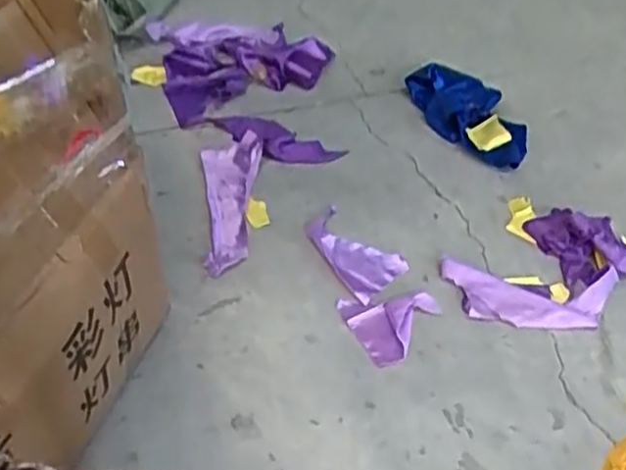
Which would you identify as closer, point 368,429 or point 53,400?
point 53,400

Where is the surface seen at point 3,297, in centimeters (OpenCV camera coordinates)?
(-32.3, 6.5, 74.3)

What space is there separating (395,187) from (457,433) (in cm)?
46.4

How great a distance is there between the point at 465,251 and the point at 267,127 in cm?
45.8

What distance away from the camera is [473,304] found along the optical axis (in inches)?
45.45

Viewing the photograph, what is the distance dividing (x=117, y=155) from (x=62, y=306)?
0.697 ft

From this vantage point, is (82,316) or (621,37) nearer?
(82,316)

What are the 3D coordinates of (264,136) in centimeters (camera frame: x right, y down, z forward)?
(-9.4, -19.2, 138.5)

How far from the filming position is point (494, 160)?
139.2cm

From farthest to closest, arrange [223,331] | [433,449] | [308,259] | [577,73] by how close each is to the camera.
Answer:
1. [577,73]
2. [308,259]
3. [223,331]
4. [433,449]

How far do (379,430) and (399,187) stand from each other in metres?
0.465

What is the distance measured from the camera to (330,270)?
3.929 feet

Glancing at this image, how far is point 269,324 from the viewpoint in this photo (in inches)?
44.91

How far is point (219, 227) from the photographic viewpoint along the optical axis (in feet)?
4.217

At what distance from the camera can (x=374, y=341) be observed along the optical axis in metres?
1.104

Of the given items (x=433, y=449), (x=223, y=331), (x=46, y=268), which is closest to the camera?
(x=46, y=268)

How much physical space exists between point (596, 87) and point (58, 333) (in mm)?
1253

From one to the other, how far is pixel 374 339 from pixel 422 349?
0.248ft

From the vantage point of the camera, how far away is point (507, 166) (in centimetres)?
137.9

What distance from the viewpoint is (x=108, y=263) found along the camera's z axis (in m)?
0.904

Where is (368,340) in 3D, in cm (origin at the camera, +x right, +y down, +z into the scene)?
(8.7, 16.6, 110.4)

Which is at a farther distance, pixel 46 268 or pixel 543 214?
pixel 543 214

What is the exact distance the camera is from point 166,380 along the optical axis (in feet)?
3.478
